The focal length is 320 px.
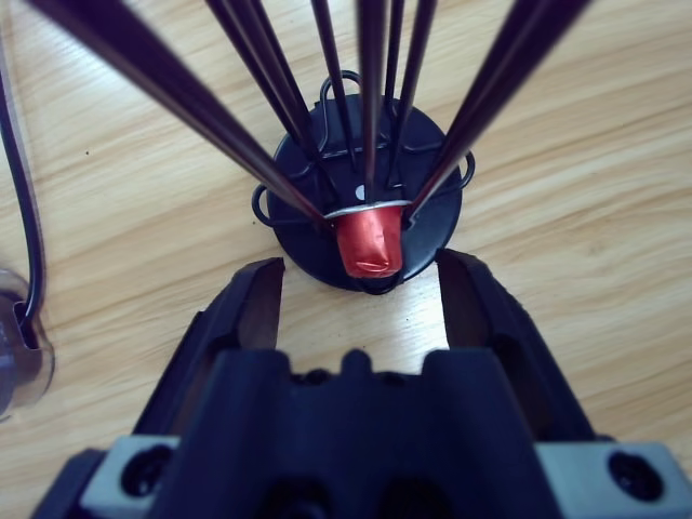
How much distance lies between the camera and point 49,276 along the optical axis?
0.199 meters

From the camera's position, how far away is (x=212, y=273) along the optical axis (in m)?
0.195

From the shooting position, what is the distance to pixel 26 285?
19.8cm

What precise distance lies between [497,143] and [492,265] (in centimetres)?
7.1

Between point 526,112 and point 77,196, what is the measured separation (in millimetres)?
276

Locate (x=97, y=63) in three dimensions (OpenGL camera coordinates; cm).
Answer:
(-16.1, 13.3, -19.5)

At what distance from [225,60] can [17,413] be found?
26.4 centimetres

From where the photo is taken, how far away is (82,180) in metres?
0.197

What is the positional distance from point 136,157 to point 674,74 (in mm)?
327

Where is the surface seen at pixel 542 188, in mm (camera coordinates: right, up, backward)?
(108, 50, -185)

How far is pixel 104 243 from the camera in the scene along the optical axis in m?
0.197

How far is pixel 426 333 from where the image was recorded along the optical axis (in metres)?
0.190

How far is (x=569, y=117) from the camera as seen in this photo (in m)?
0.184

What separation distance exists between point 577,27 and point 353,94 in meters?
0.139

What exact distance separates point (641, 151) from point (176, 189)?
27.6cm

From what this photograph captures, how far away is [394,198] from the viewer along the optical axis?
0.182 metres

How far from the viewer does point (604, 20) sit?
0.595 ft

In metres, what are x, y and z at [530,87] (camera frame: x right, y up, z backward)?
(0.102, 0.109, -0.185)
